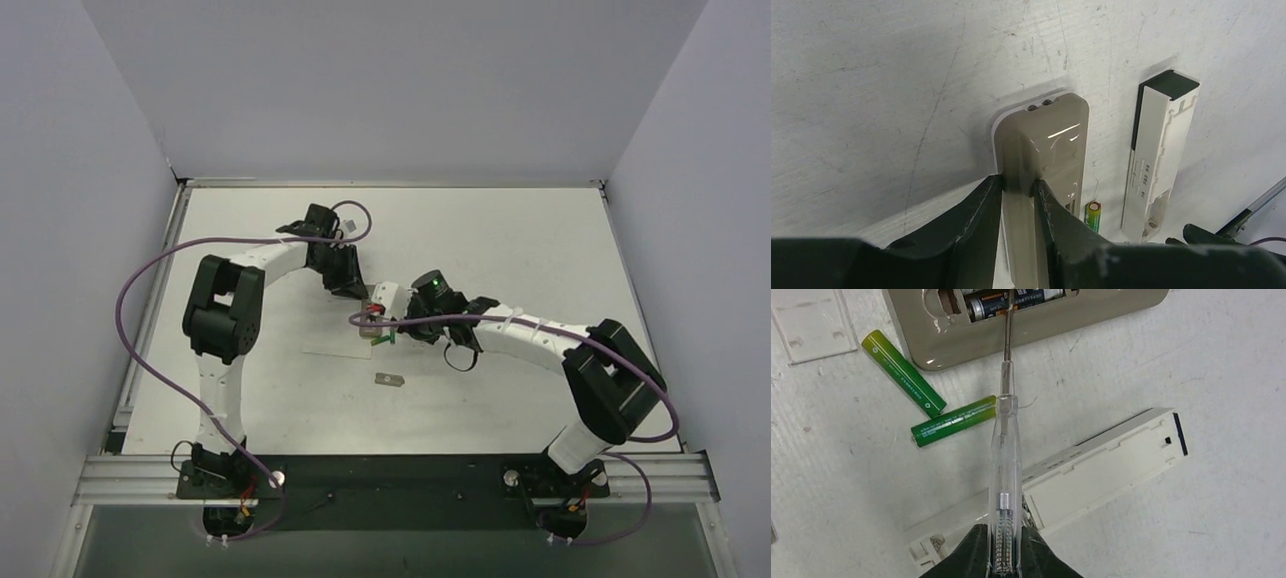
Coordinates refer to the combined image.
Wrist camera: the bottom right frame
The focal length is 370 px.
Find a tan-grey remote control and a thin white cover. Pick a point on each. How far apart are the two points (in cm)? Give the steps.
Tan-grey remote control: pixel (1116, 290), depth ≈ 16.7 cm
Thin white cover: pixel (804, 309), depth ≈ 15.0 cm
Gap across the image ≈ 13.4 cm
Depth gap = 16.7 − 15.0 = 1.7 cm
Distance = √(gap across the image² + depth gap²) = √(13.4² + 1.7²) = 13.5 cm
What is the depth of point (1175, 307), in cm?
19.9
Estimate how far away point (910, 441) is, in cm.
17.4
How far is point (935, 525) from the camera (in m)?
0.17
